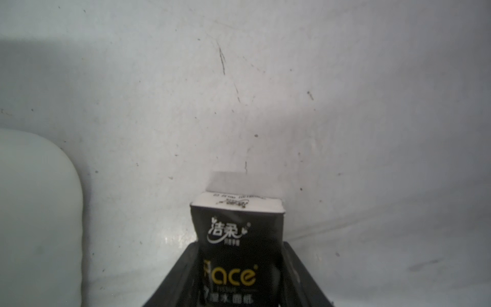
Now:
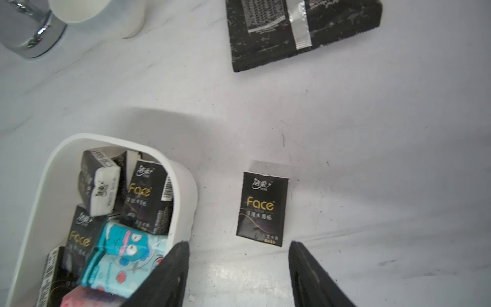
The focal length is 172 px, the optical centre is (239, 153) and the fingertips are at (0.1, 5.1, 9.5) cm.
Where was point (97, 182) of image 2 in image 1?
out of view
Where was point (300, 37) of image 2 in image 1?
out of view
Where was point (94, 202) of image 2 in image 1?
out of view
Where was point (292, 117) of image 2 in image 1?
[233, 7]
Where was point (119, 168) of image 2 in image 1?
out of view
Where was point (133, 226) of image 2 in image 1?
out of view
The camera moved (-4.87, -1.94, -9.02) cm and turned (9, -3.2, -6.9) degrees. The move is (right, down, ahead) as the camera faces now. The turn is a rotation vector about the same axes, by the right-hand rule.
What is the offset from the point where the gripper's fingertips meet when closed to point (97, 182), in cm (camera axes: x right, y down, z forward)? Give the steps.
Same point in image 1: out of view, so can't triangulate
Depth by eye: about 16.3 cm
Right of the camera: about -13.5 cm
Down from the camera: about 2.6 cm
From the fingertips = (right, down, depth) - fingertips = (-13.5, 2.6, 16.3) - (0.1, 5.1, 9.5) = (-13.6, -2.5, 6.8) cm
Between the fingers? no
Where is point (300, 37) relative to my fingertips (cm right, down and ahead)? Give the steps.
Same point in image 1: out of view, so can't triangulate
Depth by eye: about 19.3 cm
Right of the camera: about 6.9 cm
Down from the camera: about -12.2 cm
From the fingertips = (right, down, depth) - fingertips = (6.9, -12.2, 19.3) - (0.1, 5.1, 9.5) = (6.8, -17.3, 9.8) cm
Between the fingers? no
